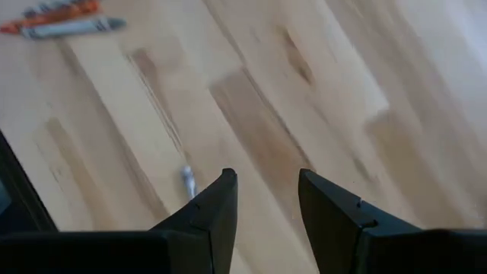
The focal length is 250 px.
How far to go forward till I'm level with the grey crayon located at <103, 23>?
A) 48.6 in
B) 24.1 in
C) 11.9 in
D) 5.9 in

D)

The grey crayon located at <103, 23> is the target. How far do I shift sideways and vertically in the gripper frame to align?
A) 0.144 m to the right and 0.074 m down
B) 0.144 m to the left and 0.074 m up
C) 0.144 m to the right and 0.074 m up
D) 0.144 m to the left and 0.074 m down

B)

